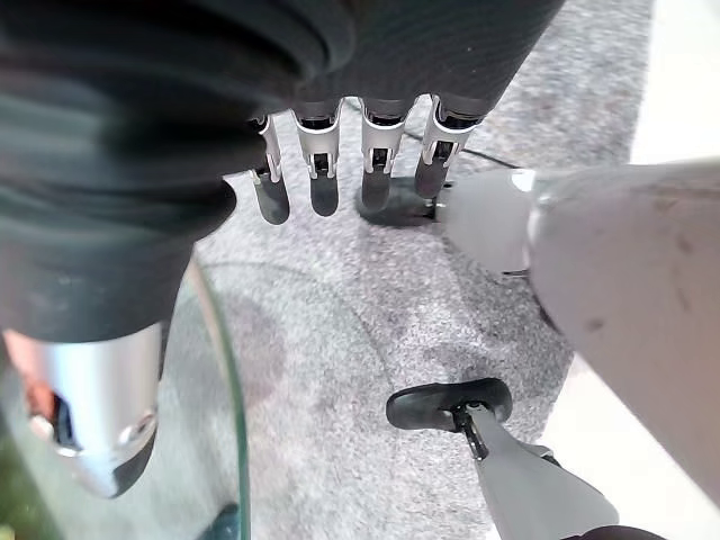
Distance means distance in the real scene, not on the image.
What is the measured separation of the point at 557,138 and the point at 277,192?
53.1cm

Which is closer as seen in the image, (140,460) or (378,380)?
(140,460)

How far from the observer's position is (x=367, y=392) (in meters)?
0.623

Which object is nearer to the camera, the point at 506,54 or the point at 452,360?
the point at 506,54

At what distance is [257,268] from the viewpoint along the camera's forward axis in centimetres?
58.9

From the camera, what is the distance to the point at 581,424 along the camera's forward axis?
2.028 ft

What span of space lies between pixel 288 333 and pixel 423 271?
0.813 ft

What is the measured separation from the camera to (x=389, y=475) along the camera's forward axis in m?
0.660

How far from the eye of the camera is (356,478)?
0.665 metres

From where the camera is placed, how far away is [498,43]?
6.7cm

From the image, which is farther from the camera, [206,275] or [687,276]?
[206,275]

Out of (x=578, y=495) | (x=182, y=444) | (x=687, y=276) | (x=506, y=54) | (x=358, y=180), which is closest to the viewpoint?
(x=506, y=54)

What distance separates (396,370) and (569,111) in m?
0.464

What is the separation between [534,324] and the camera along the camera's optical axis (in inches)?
22.97

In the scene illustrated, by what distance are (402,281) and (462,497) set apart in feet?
1.393

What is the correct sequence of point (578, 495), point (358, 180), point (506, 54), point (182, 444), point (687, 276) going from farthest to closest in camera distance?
1. point (182, 444)
2. point (358, 180)
3. point (578, 495)
4. point (687, 276)
5. point (506, 54)

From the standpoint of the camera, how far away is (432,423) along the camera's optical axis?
591 mm

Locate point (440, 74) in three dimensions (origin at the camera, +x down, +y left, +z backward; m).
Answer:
(-0.044, -0.021, -0.075)

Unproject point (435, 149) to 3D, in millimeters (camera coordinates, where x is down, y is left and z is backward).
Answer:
(-56, -38, -145)

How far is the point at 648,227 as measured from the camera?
0.135m

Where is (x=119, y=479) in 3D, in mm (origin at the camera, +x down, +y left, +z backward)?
(37, 43, -69)

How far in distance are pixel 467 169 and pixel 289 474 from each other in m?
0.614
